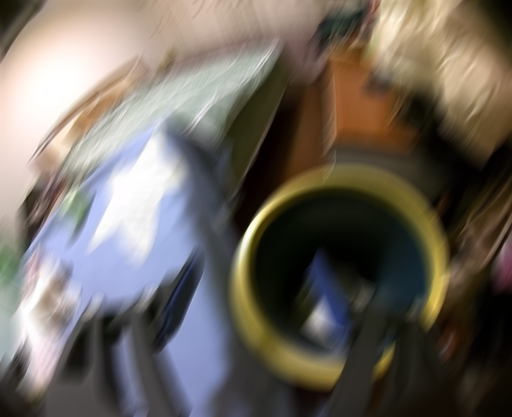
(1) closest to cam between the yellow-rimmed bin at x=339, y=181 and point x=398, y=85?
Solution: The yellow-rimmed bin at x=339, y=181.
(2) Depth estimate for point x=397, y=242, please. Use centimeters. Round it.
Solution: About 21 cm.
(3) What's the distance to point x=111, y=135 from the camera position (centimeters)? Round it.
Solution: About 114 cm.
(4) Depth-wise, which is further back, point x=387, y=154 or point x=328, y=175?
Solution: Point x=387, y=154.
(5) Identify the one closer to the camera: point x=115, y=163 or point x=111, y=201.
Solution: Point x=111, y=201.
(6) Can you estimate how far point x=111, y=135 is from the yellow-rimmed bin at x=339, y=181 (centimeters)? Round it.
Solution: About 160 cm.
